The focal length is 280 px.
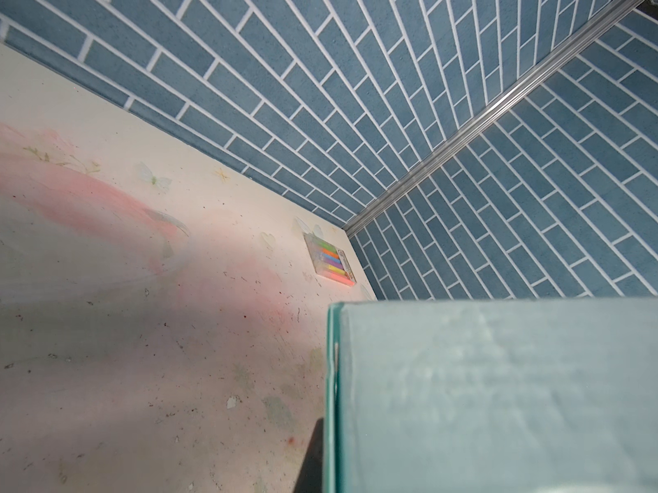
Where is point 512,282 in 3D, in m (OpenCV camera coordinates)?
(0.458, 0.088, 0.672)

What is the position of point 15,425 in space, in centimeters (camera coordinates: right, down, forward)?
(-19.8, 10.5, 17.1)

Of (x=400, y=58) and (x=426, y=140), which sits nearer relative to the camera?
(x=400, y=58)

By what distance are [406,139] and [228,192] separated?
496mm

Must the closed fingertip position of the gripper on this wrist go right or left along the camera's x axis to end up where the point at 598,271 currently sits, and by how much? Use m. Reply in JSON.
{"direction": "right", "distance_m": 0.589}

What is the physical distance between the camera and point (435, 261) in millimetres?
791

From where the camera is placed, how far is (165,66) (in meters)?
0.435

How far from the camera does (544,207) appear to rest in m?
0.674

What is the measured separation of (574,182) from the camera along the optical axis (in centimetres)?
65.2

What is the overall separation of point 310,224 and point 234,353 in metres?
0.429

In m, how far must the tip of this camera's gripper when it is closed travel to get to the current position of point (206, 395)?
0.234

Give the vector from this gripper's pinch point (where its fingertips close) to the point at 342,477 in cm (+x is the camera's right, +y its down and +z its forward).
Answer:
(0.2, -0.9, -3.0)

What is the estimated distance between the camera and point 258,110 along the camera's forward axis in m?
0.537

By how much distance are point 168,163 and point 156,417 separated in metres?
0.334

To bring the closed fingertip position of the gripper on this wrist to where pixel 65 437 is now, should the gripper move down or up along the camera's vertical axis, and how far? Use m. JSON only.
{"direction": "down", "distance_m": 0.063}

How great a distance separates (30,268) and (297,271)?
0.357m

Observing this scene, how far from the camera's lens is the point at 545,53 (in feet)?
2.369

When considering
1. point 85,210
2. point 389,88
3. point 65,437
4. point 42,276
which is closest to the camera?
point 65,437

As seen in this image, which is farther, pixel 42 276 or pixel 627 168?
pixel 627 168

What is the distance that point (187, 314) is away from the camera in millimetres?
308

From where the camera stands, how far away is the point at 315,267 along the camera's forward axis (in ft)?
1.970

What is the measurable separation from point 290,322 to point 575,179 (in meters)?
0.730

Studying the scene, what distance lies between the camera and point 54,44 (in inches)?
14.86

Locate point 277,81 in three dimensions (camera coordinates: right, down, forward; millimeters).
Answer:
(-91, -268, 512)

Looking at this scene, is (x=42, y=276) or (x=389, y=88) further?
(x=389, y=88)

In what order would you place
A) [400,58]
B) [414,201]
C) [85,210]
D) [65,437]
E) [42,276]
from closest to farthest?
[65,437], [42,276], [85,210], [400,58], [414,201]

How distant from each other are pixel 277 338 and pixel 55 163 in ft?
0.994
